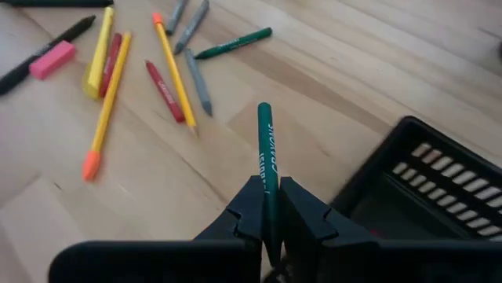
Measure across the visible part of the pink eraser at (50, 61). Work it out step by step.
Physical size ≈ 5.2 cm
Edges: (32, 75), (73, 45)
Apparent size = √((73 - 32)² + (75 - 45)²) = 51 px
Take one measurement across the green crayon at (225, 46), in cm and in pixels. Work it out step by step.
Physical size ≈ 8.6 cm
Edges: (195, 58), (271, 30)
Apparent size = √((271 - 195)² + (58 - 30)²) = 81 px
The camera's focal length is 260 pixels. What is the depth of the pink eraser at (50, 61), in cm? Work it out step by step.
Distance = focal length × physical size / apparent size = 260 × 5.2 / 51 = 26.5 cm
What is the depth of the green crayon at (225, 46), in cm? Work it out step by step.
Distance = focal length × physical size / apparent size = 260 × 8.6 / 81 = 27.6 cm
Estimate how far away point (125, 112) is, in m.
0.241
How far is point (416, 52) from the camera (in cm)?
25.7
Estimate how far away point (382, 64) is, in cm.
25.1
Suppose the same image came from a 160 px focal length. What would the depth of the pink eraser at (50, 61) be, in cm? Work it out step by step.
Distance = focal length × physical size / apparent size = 160 × 5.2 / 51 = 16.3 cm
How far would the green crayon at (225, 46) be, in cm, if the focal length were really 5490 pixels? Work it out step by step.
Distance = focal length × physical size / apparent size = 5490 × 8.6 / 81 = 582.9 cm
